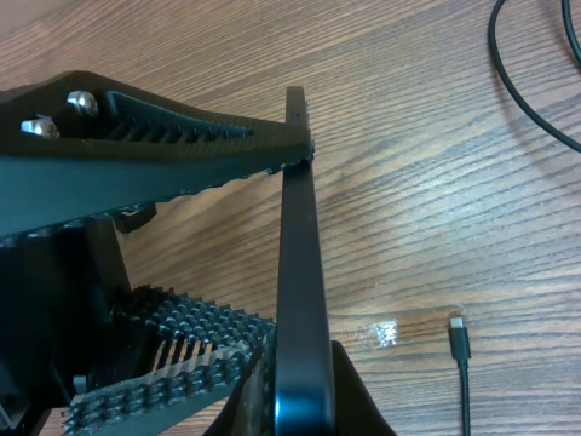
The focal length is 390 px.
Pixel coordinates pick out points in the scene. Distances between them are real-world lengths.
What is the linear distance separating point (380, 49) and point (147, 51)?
23.4 cm

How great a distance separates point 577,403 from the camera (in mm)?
231

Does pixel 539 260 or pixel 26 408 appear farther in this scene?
pixel 539 260

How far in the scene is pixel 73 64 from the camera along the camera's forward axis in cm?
43.1

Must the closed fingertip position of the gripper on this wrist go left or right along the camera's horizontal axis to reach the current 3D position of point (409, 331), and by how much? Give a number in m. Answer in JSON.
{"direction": "right", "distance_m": 0.079}

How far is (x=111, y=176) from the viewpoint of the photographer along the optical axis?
88mm

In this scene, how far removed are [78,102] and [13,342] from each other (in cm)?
6.6

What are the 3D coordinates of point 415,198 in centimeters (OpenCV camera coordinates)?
(9.2, -1.5, 28.3)

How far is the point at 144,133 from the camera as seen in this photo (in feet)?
0.360

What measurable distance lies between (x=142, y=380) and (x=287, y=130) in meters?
0.096

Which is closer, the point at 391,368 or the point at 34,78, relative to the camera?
the point at 391,368

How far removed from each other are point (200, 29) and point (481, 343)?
36.1 cm

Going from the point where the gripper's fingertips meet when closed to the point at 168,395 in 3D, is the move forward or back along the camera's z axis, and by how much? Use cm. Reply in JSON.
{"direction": "forward", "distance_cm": 3.5}

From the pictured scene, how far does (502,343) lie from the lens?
250 millimetres

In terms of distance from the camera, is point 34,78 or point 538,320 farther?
point 34,78

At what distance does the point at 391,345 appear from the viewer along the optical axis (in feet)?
0.905

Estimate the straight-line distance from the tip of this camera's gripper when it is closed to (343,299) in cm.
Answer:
20.3

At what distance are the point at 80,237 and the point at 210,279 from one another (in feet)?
0.669

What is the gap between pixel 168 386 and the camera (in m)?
0.131

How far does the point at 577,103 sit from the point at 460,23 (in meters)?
0.103

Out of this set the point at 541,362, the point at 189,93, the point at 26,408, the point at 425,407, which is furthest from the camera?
the point at 189,93

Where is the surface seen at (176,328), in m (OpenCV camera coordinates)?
(-0.045, 0.043, 0.157)

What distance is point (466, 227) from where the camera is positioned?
0.268 m

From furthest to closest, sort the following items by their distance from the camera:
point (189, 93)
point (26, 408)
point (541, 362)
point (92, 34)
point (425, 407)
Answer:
1. point (92, 34)
2. point (189, 93)
3. point (425, 407)
4. point (541, 362)
5. point (26, 408)

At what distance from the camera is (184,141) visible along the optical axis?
0.342 feet

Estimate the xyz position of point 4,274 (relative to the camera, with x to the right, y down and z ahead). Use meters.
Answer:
(-0.073, 0.014, 0.104)

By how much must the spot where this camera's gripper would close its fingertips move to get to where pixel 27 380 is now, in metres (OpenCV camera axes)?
(-0.080, 0.012, 0.020)
